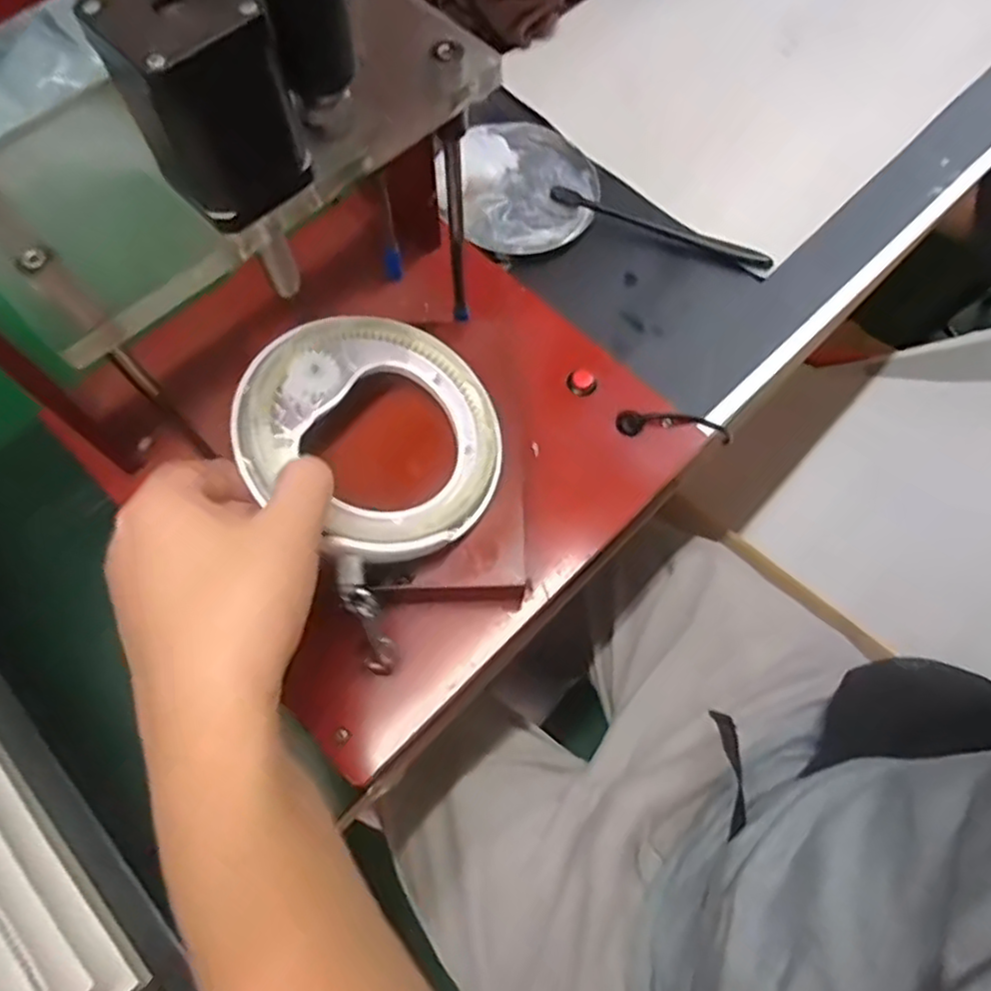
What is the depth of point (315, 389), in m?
0.339
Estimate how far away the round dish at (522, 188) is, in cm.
54.0
